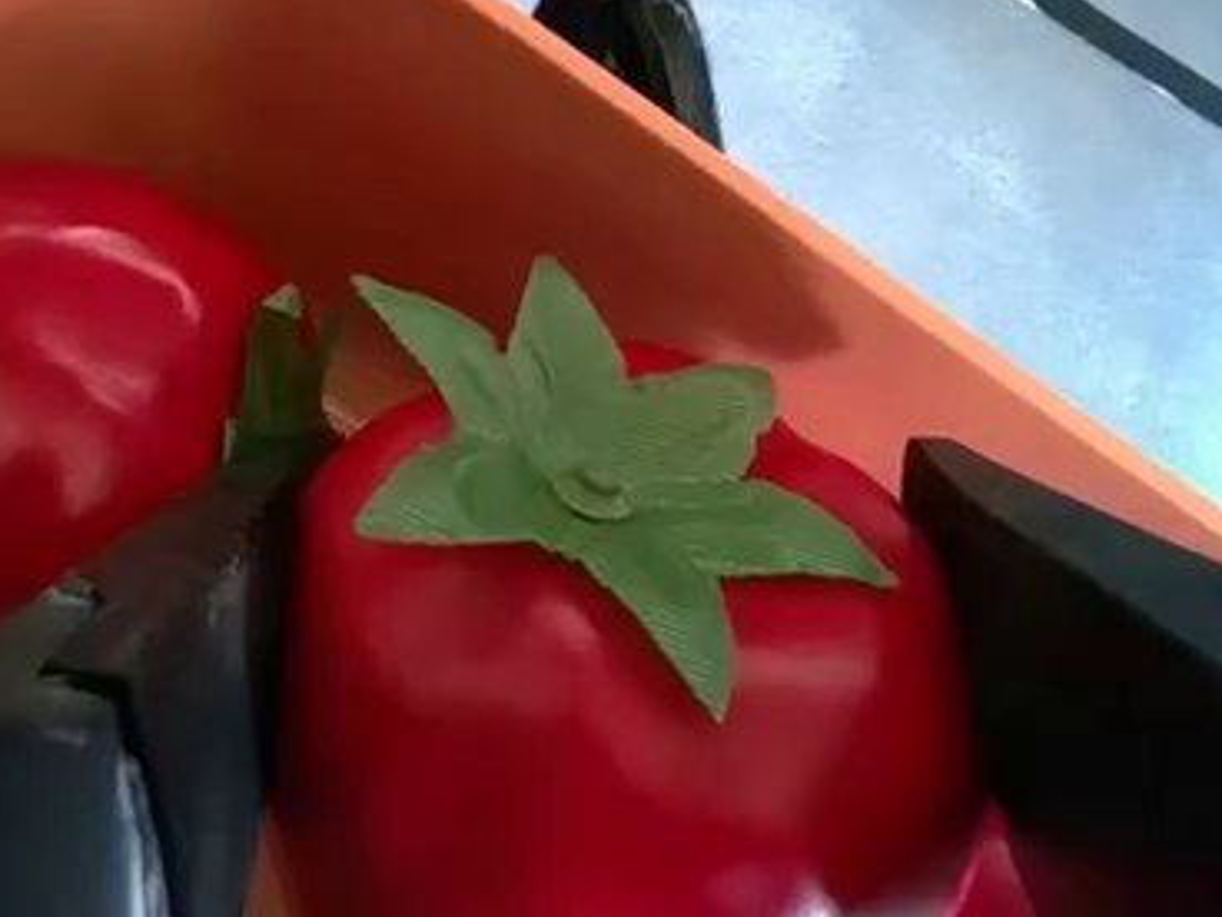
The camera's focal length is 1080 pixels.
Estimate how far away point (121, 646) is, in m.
0.066
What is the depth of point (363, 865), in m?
0.082
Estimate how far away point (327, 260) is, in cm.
13.4
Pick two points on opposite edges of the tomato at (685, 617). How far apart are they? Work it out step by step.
True size ≈ 5.4 cm
Endpoints: (293, 617), (948, 617)
Size in pixels = 948 − 293 = 655 px
